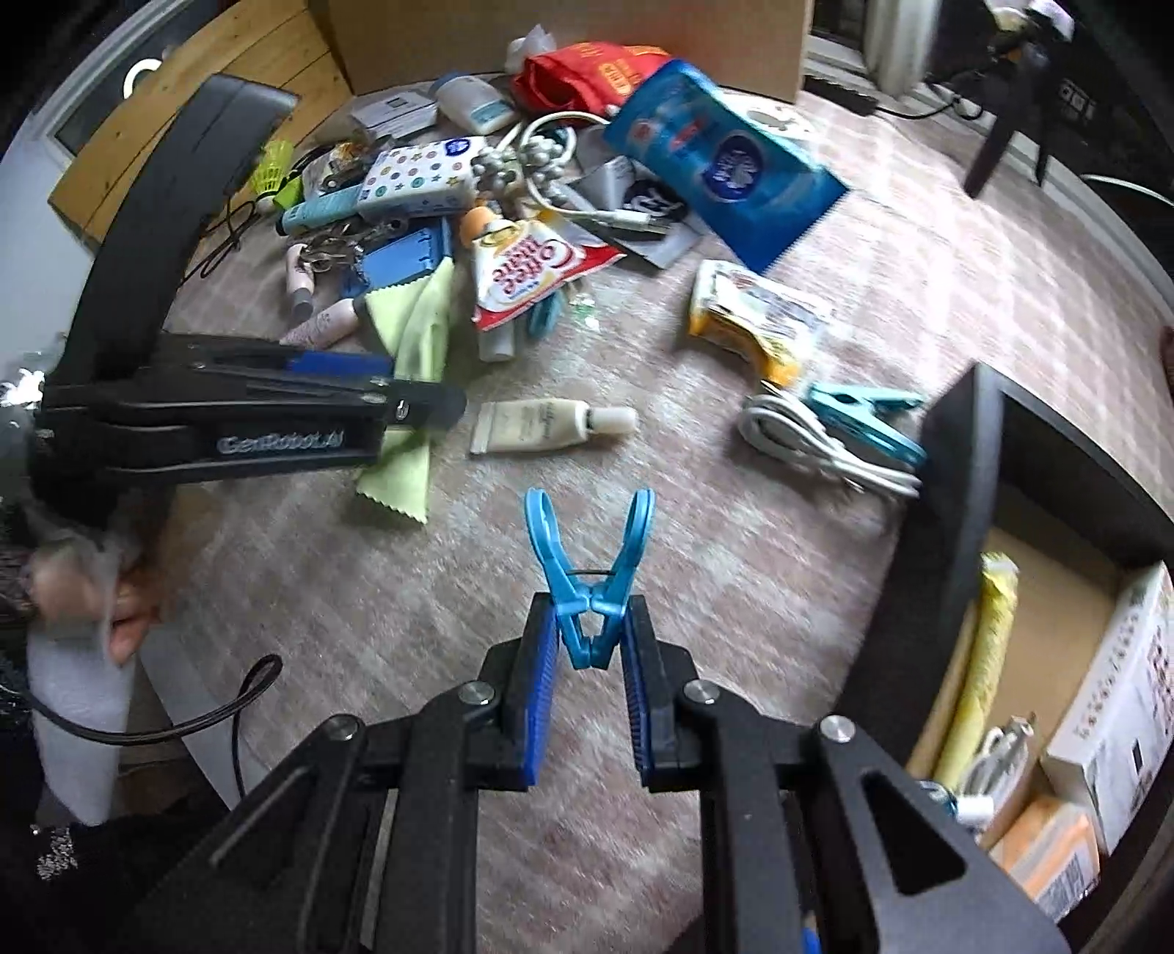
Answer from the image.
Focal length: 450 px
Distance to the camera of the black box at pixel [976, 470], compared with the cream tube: closer.
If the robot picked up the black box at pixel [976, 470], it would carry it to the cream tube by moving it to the left in the frame.
